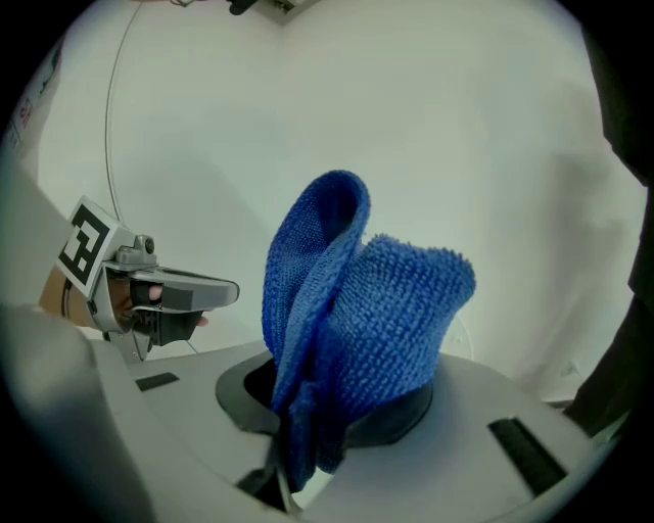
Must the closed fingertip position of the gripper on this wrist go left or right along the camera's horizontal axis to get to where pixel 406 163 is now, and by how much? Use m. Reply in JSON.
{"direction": "right", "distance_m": 0.271}

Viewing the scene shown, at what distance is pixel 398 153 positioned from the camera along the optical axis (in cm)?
44.4

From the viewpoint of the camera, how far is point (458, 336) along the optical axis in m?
0.461

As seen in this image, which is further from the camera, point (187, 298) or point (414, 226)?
point (414, 226)

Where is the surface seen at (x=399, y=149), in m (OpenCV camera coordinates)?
(0.244, -0.374, 0.438)

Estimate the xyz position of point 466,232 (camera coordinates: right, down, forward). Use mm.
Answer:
(440, -83, 390)

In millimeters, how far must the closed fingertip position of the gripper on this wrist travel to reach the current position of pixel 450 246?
526

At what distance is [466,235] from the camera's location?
392 millimetres

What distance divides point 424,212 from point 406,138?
10.43 inches

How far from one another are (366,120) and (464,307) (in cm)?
78.4

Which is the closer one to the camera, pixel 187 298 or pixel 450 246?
pixel 187 298

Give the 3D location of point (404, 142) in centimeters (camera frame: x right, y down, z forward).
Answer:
(25.9, -39.5, 42.0)

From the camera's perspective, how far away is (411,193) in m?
0.461

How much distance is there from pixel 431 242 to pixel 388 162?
0.313m

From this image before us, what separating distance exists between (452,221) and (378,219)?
0.252m

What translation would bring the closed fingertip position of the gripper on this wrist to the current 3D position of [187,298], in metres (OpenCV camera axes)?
(-0.116, -0.018, -0.001)

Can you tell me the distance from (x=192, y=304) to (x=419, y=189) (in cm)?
60.4

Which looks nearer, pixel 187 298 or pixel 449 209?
pixel 187 298

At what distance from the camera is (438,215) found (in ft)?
1.407

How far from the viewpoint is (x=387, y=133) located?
438mm

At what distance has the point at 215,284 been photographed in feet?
0.431

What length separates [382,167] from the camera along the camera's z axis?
48.6 centimetres

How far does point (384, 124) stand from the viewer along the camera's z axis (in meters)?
0.431

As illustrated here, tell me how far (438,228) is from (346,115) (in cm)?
54.3
